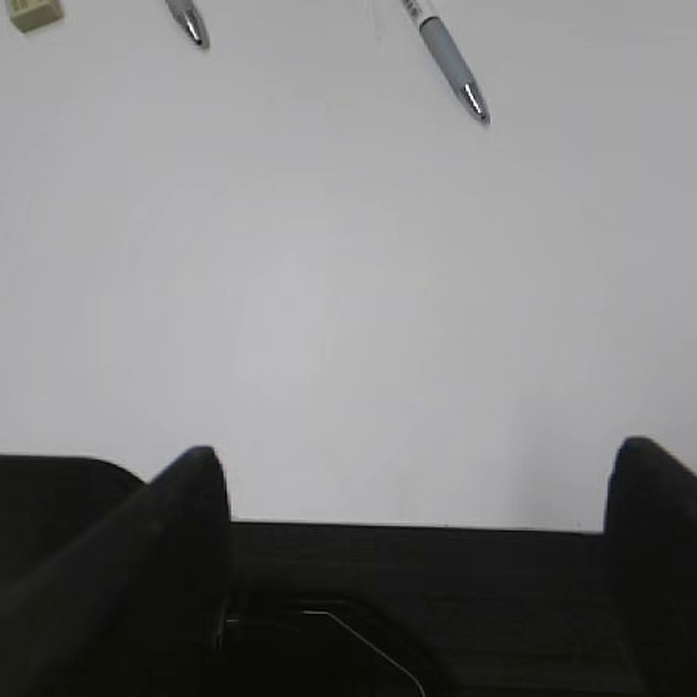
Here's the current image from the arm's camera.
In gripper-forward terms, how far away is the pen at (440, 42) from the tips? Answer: Close to 274 millimeters.
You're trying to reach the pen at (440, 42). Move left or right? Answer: Right, I think.
